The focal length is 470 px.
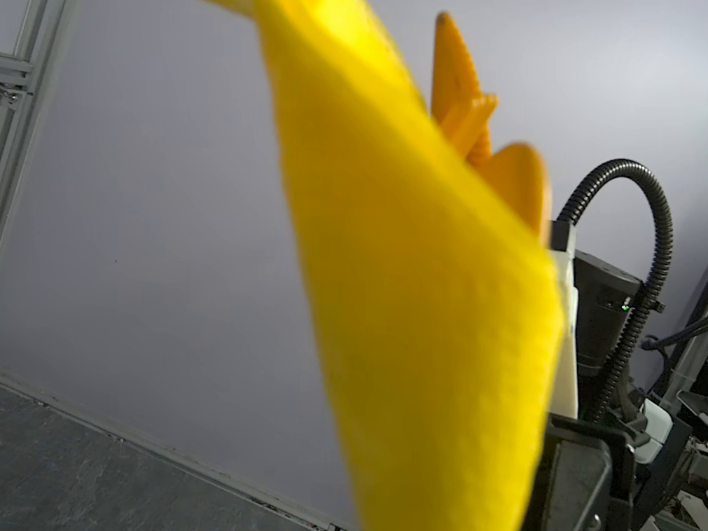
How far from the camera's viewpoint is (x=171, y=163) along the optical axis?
0.725 m

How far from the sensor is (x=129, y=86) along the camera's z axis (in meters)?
0.713

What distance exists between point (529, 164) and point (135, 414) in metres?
0.852

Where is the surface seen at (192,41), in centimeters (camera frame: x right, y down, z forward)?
(-22.6, -30.0, 68.8)

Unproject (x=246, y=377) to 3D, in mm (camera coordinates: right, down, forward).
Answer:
(-158, 156, 767)

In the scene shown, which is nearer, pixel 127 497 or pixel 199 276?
pixel 127 497

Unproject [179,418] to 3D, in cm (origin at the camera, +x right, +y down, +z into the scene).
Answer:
(-26.2, 21.7, 79.4)

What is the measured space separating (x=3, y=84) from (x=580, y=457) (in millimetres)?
824

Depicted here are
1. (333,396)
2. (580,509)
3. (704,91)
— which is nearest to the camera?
(333,396)

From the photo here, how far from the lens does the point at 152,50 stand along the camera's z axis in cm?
69.8

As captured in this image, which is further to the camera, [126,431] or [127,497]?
[126,431]

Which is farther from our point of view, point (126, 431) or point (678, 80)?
point (126, 431)

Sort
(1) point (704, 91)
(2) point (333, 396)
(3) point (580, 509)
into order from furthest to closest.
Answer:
(1) point (704, 91), (3) point (580, 509), (2) point (333, 396)

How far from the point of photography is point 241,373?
2.519 feet

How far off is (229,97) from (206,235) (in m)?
0.193

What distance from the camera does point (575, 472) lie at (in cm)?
17.7

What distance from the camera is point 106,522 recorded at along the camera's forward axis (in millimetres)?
632

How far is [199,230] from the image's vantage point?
738mm

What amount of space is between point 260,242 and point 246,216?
41 millimetres

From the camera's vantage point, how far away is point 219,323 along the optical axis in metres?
0.759

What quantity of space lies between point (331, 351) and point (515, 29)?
2.258 ft

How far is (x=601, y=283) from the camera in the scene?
0.249 metres

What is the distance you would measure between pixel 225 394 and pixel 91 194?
1.122ft
